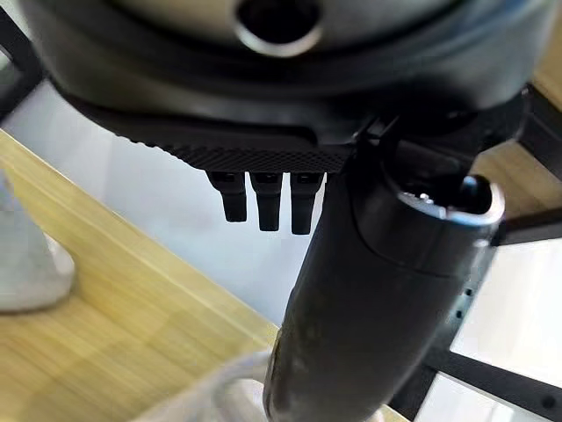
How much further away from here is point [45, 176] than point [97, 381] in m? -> 0.036m
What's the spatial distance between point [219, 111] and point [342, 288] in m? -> 0.049m
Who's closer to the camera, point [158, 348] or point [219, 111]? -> point [219, 111]
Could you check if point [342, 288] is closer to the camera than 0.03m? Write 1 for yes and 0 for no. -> 0
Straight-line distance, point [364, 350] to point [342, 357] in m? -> 0.007m
